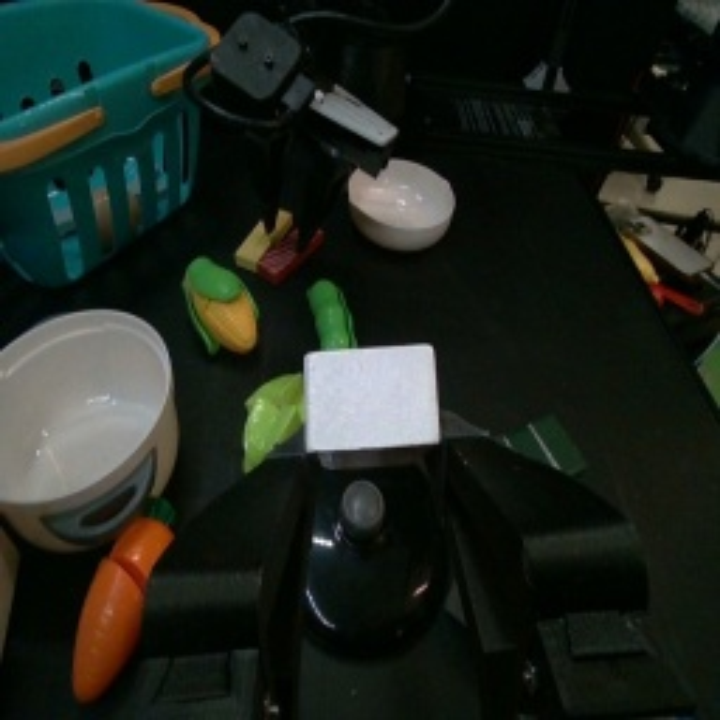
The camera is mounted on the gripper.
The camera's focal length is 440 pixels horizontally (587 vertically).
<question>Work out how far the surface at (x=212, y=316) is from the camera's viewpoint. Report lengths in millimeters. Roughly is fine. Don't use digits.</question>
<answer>Three hundred thirty-nine millimetres</answer>
